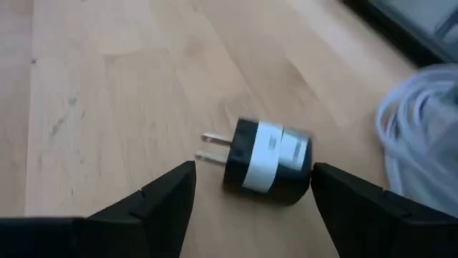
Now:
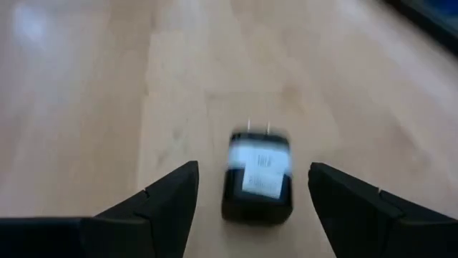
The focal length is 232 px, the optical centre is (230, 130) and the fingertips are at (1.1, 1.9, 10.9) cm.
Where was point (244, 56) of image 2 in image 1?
[146, 14]
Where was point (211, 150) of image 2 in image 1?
[113, 114]
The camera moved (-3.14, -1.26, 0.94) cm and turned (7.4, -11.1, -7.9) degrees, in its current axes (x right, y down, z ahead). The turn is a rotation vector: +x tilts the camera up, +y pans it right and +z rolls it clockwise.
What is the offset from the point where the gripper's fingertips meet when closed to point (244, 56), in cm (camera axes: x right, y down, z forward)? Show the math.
In image 1: (146, 14)
Lens distortion: small
Without the rotation = (146, 14) rotated by (-7.4, 11.1, 7.9) degrees = (210, 47)
Shift in x = 210 - 244 = -34 px
Pixels from centre = 210 - 230 = -20 px
Depth = (focal length * move right - pixels from centre * move ahead) / shift = (232 * (-3.14) - (-20) * 0.94) / (-34) = (-728.48 - (-18.8)) / (-34) = -709.68 / (-34) = 20.9 cm
Right of the camera = (x - centre x) * depth / focal length = (244 - 230) * 20.9 / 232 = 1.3 cm
Down from the camera = (y - centre y) * depth / focal length = (56 - 130) * 20.9 / 232 = -6.7 cm
Offset = (right, down, depth) - fingertips = (1.3, -6.7, 20.9) - (1.1, 1.9, 10.9) = (0.2, -8.6, 10.0) cm
Between the fingers? no
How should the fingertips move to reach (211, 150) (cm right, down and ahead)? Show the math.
In image 1: (113, 114)
Lens distortion: small
Without the rotation = (113, 114) rotated by (-7.4, 11.1, 7.9) degrees = (166, 132)
Shift in x = 166 - 211 = -45 px
Pixels from centre = 166 - 230 = -64 px
Depth = (focal length * move right - pixels from centre * move ahead) / shift = (232 * (-3.14) - (-64) * 0.94) / (-45) = (-728.48 - (-60.16)) / (-45) = -668.32 / (-45) = 14.9 cm
Right of the camera = (x - centre x) * depth / focal length = (211 - 230) * 14.9 / 232 = -1.2 cm
Down from the camera = (y - centre y) * depth / focal length = (150 - 130) * 14.9 / 232 = 1.3 cm
Offset = (right, down, depth) - fingertips = (-1.2, 1.3, 14.9) - (1.1, 1.9, 10.9) = (-2.3, -0.6, 4.0) cm
Between the fingers? no
